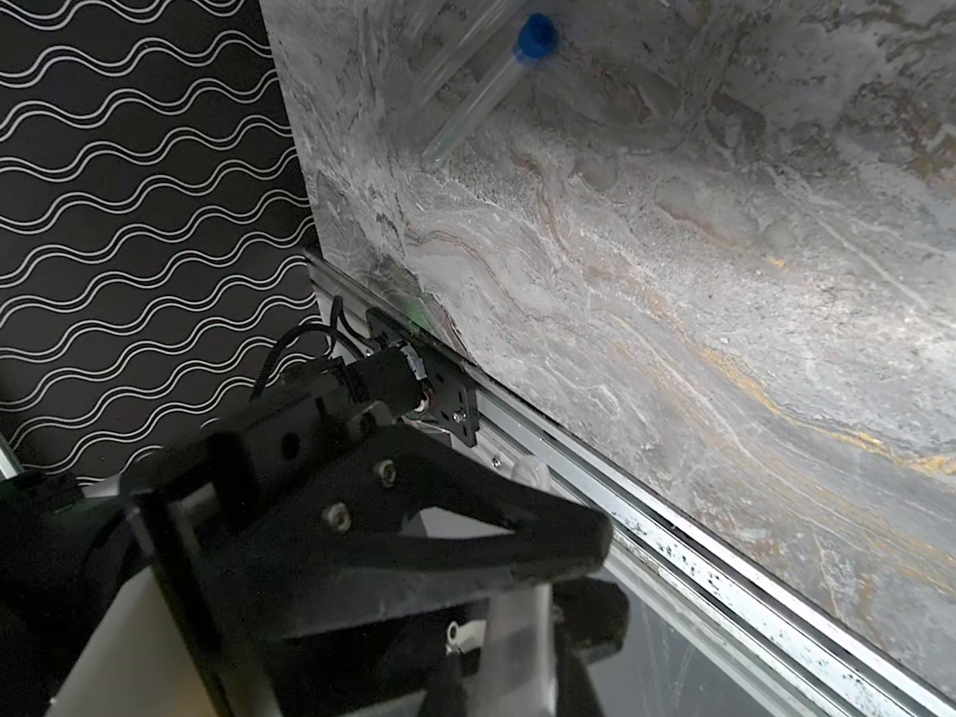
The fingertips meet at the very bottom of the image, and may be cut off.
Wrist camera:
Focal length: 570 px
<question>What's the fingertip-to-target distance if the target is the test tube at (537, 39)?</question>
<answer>~27.1 cm</answer>
